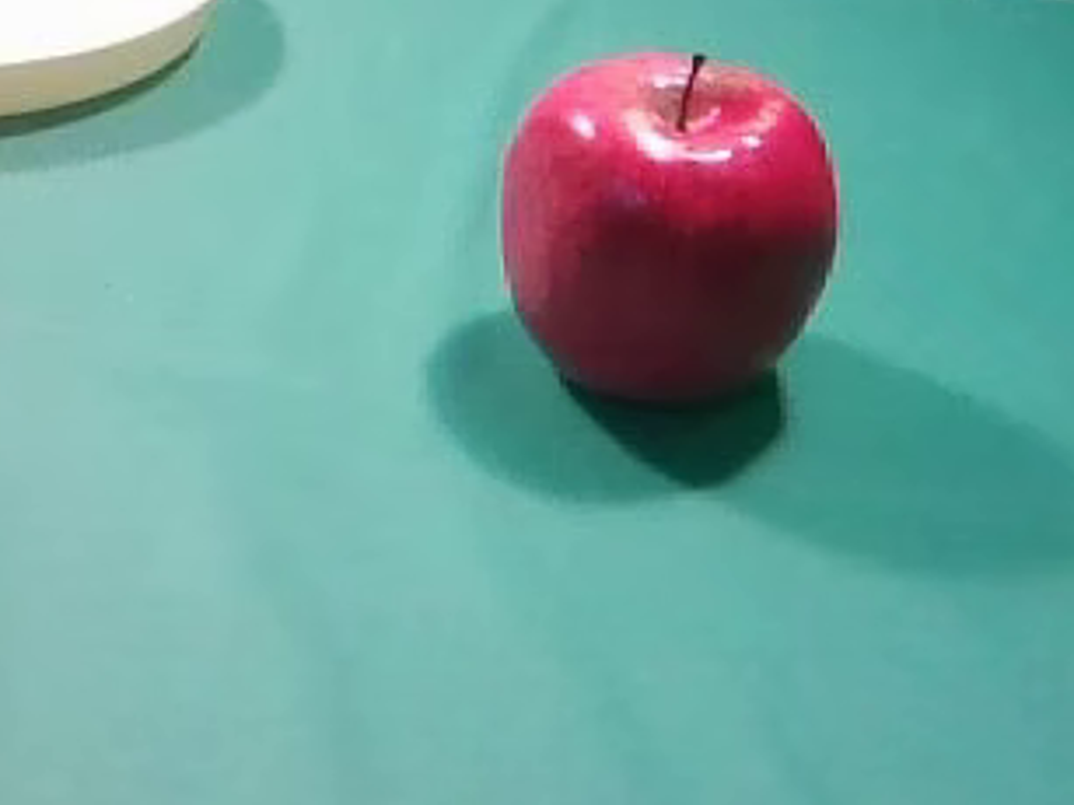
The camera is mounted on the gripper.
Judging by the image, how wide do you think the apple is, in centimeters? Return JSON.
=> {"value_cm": 7.7}
